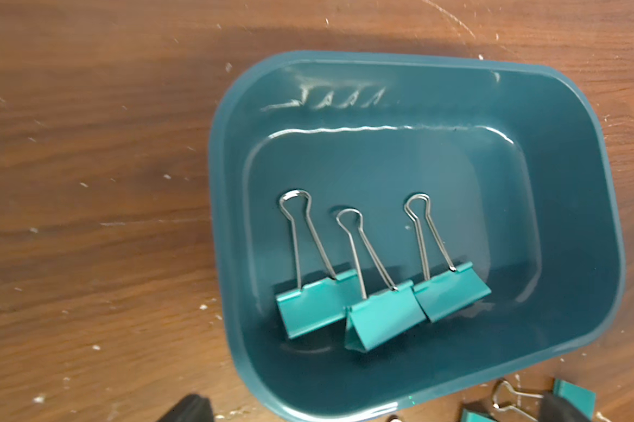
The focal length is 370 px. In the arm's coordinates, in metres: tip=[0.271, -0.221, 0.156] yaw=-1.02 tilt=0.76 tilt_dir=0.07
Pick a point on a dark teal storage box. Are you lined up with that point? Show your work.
Dark teal storage box: at (576, 203)
Going straight down, the gripper lands at: (284, 327)
Error right in the picture ~ 0.199 m
Error up in the picture ~ 0.072 m
Picture right, in the arm's axes = (cos(yaw), sin(yaw)) = (cos(-1.02), sin(-1.02)) = (0.523, -0.852)
Picture up, in the arm's axes = (-sin(yaw), cos(yaw)) = (0.852, 0.523)
Move = error right * picture right + error up * picture up = 0.199 * (0.523, -0.852) + 0.072 * (0.852, 0.523) = (0.165, -0.132) m
New position = tip + move = (0.271, -0.221) + (0.165, -0.132) = (0.436, -0.353) m
Distance to move = sqrt(0.165**2 + (-0.132)**2) = 0.211 m
Lined up (within 0.02 m)? 0.211 >= 0.02, so no
